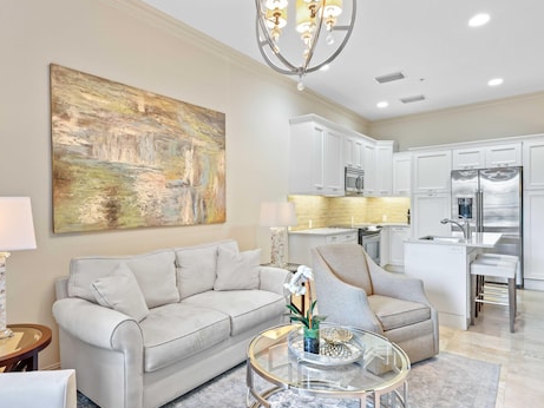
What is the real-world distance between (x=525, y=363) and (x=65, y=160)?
155 inches

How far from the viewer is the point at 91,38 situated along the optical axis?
261 cm

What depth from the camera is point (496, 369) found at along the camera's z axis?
8.99 ft

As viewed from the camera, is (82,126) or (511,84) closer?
(82,126)

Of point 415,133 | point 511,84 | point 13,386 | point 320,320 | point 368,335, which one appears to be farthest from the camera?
point 415,133

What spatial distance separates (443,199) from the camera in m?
6.08

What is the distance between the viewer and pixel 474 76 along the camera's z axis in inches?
193

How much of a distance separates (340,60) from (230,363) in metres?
3.62

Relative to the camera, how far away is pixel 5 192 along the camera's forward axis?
2129 mm

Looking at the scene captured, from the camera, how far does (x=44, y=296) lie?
7.59 ft

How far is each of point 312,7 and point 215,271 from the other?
7.41 ft

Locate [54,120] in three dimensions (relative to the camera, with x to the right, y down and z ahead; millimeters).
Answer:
(-1586, -605, 2362)

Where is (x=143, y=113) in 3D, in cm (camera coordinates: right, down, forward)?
(-116, -80, 295)

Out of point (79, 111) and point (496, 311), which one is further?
point (496, 311)

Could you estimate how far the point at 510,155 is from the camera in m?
5.55

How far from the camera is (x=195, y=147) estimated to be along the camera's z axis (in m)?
3.42

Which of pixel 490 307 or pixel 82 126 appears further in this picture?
pixel 490 307

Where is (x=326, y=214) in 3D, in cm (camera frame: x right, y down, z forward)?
(92, 18, 593)

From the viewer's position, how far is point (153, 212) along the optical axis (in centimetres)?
305

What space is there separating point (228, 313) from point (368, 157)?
4843 millimetres

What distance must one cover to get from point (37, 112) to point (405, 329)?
3155 millimetres

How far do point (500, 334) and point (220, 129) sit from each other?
11.7 feet

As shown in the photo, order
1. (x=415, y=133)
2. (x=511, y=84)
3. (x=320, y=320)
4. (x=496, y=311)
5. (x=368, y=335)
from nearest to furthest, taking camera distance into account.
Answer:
(x=320, y=320), (x=368, y=335), (x=496, y=311), (x=511, y=84), (x=415, y=133)
